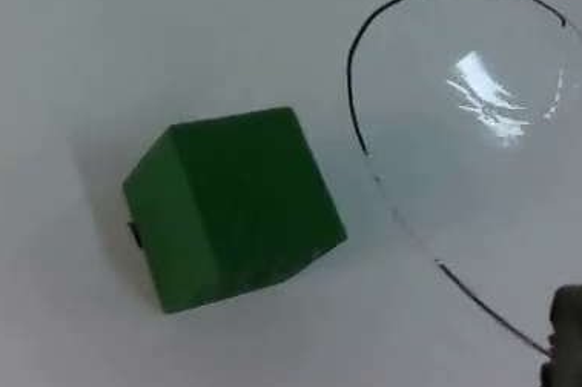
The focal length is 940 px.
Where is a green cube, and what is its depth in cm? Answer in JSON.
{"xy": [232, 212], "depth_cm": 29.2}
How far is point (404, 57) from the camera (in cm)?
43.6
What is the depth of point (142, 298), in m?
0.324
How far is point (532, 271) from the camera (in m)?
0.403
